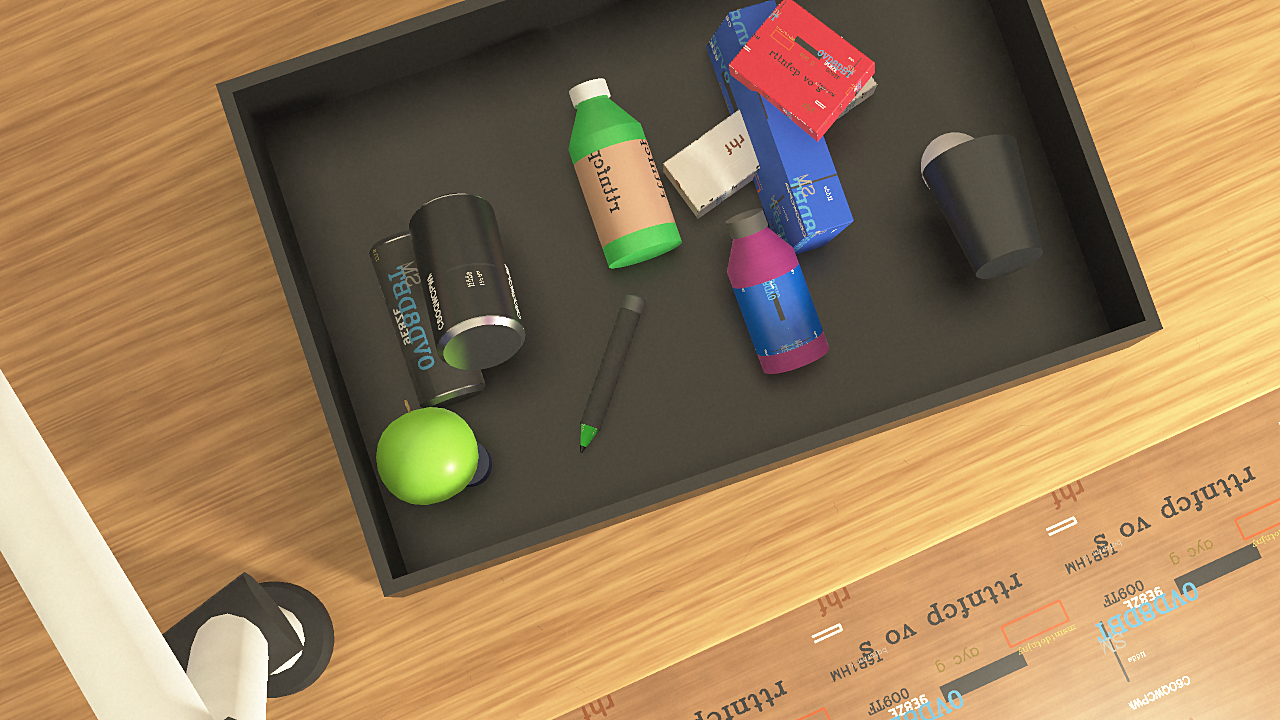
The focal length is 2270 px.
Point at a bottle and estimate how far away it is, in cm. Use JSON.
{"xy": [773, 295], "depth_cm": 170.9}
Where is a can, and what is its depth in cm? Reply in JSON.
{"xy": [466, 281], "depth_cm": 165.1}
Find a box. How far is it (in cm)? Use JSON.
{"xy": [780, 148], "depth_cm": 170.1}
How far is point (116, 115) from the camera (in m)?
1.802
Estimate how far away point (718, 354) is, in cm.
177.4
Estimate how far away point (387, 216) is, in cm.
178.8
